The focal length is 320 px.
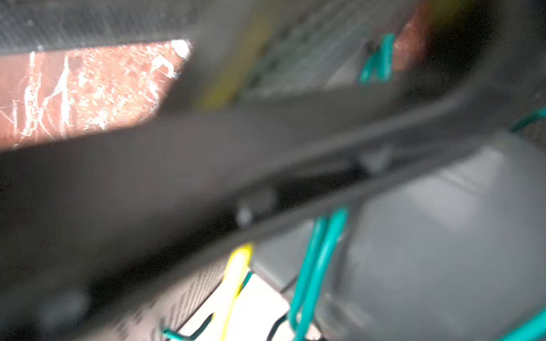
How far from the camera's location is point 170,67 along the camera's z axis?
0.245m

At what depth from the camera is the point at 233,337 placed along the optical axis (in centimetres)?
22.8

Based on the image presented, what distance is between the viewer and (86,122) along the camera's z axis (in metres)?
0.253

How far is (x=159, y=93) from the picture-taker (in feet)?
0.803

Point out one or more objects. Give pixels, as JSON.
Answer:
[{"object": "yellow wire", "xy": [218, 338]}]

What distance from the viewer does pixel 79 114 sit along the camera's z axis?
0.255 meters
